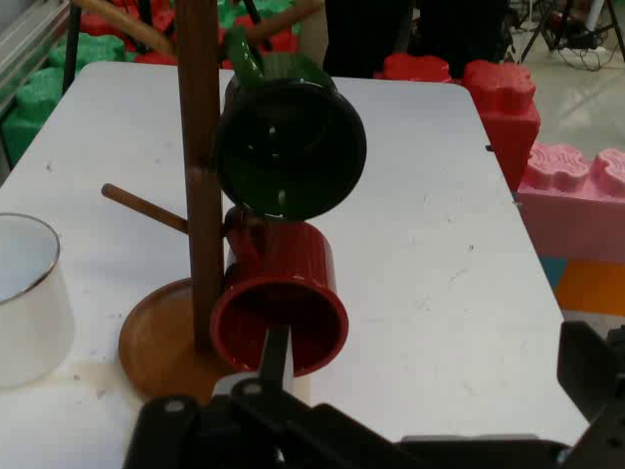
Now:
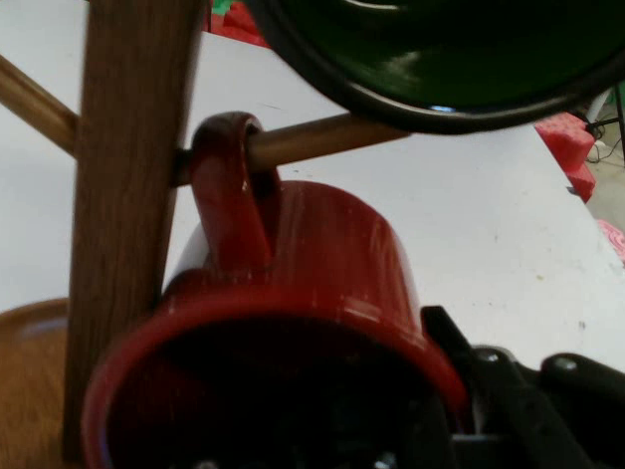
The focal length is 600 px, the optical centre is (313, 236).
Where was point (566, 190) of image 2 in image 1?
[485, 149]
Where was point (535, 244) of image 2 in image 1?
[452, 197]
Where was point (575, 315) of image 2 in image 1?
[468, 241]
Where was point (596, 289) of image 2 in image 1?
[488, 222]
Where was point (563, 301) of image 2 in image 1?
[463, 234]
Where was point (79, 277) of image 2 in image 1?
[194, 275]
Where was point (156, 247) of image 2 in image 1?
[220, 260]
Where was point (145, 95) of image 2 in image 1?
[208, 216]
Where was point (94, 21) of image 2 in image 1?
[190, 199]
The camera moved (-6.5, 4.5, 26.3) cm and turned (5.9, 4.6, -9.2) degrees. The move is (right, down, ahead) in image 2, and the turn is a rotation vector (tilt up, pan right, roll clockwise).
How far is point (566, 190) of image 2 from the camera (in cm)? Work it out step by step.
In image 1: (485, 149)
Lens distortion: small
Corrected for the turn = (485, 149) rotated by (-5.9, -4.6, 9.2) degrees = (439, 236)
Shift in x = 439 - 566 = -127 px
Pixels from centre = 439 - 313 = 126 px
Depth = (focal length * move right - pixels from centre * move ahead) / shift = (600 * (-6.5) - 126 * 26.3) / (-127) = (-3900 - 3313.8) / (-127) = -7213.8 / (-127) = 56.8 cm
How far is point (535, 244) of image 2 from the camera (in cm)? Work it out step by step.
In image 1: (452, 197)
Lens distortion: small
Corrected for the turn = (452, 197) rotated by (-5.9, -4.6, 9.2) degrees = (402, 277)
Shift in x = 402 - 535 = -133 px
Pixels from centre = 402 - 313 = 89 px
Depth = (focal length * move right - pixels from centre * move ahead) / shift = (600 * (-6.5) - 89 * 26.3) / (-133) = (-3900 - 2340.7) / (-133) = -6240.7 / (-133) = 46.9 cm
